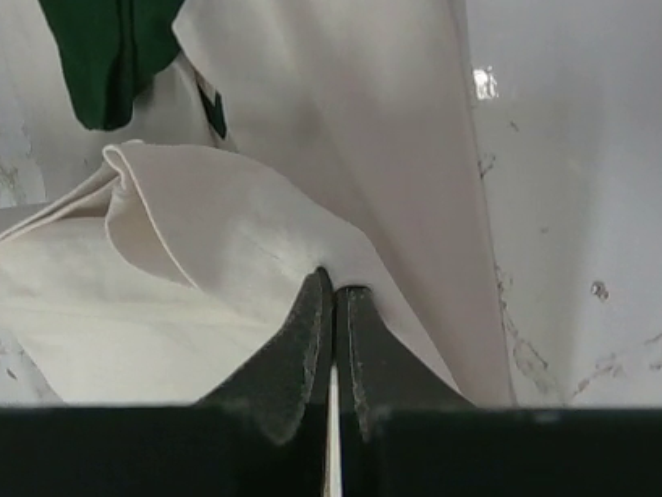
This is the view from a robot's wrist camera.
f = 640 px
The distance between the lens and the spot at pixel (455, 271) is 23.2 centimetres.
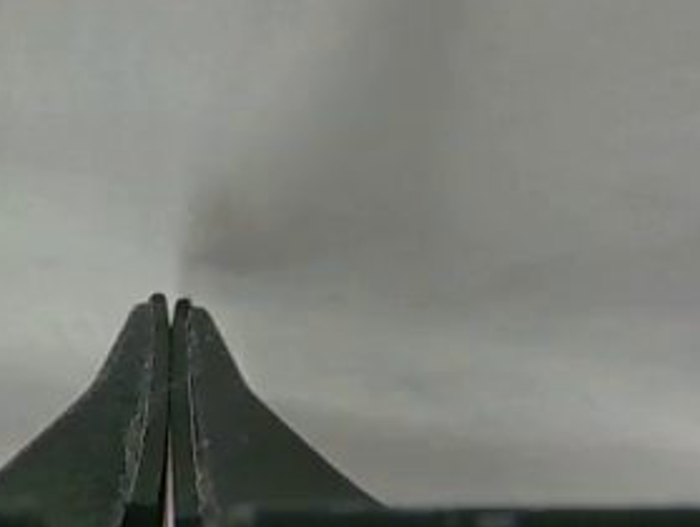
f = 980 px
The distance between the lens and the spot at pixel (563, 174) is 15.6 centimetres.
